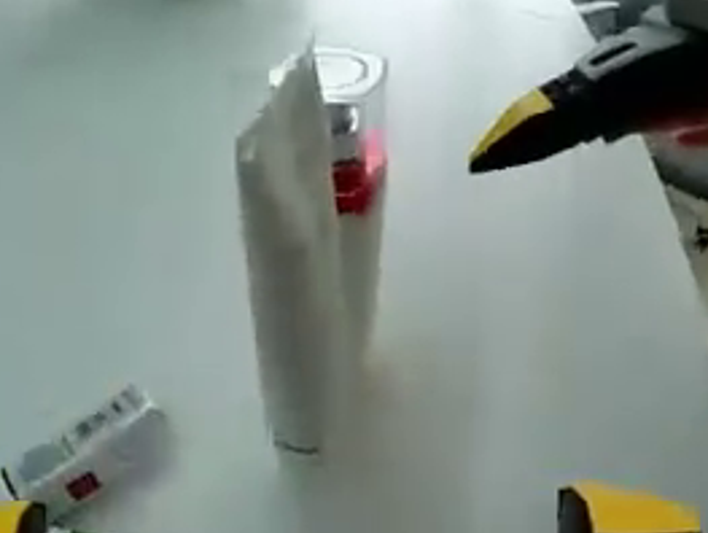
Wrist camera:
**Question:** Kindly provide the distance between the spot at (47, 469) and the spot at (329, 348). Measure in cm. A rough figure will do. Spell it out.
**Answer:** Fourteen centimetres.

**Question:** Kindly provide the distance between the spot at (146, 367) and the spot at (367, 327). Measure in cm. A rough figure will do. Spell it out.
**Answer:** Thirteen centimetres.

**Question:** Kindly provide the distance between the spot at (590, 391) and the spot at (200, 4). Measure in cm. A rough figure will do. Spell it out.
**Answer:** Seventy-two centimetres.

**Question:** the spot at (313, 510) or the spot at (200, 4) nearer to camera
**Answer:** The spot at (313, 510).

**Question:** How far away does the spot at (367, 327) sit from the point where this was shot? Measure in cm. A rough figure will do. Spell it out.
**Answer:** Twenty-six centimetres.

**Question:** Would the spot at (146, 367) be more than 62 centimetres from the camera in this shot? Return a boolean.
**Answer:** False

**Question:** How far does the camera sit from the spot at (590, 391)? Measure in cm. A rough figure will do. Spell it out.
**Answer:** Twenty-nine centimetres.

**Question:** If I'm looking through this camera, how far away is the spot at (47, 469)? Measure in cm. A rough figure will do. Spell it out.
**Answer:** Twenty-two centimetres.

